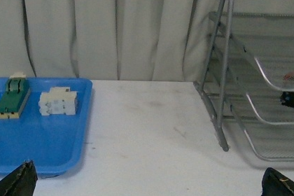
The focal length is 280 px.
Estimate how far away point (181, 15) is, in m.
0.64
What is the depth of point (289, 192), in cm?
8.5
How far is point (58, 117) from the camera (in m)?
0.61
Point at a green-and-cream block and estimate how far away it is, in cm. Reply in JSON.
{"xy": [13, 97], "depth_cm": 61.4}
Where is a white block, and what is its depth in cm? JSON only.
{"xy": [58, 102], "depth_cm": 59.5}
